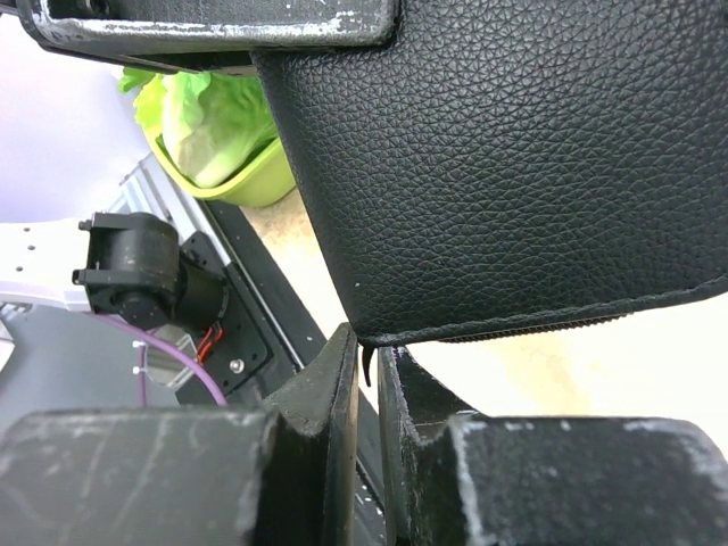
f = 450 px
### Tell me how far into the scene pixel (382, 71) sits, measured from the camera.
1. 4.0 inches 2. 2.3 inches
1

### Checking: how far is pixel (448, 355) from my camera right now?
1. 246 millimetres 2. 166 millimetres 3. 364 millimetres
3

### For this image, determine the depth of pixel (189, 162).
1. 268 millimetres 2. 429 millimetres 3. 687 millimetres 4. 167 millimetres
2

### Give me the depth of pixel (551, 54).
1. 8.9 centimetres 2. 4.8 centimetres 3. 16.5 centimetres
1

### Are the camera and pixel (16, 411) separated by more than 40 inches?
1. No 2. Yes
1

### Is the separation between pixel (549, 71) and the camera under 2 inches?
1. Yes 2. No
2

